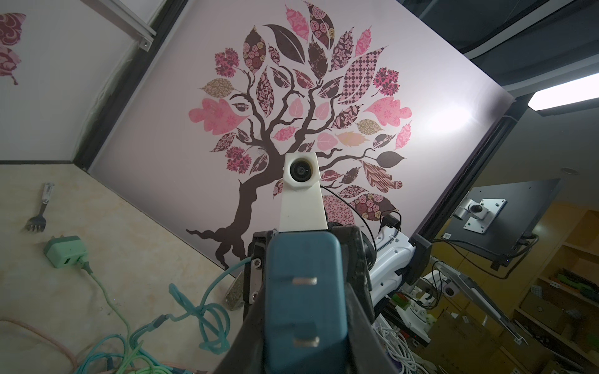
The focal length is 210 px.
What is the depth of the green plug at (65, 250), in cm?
35.0
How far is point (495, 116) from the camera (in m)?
0.667
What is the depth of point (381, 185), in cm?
68.6
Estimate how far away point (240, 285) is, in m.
0.524
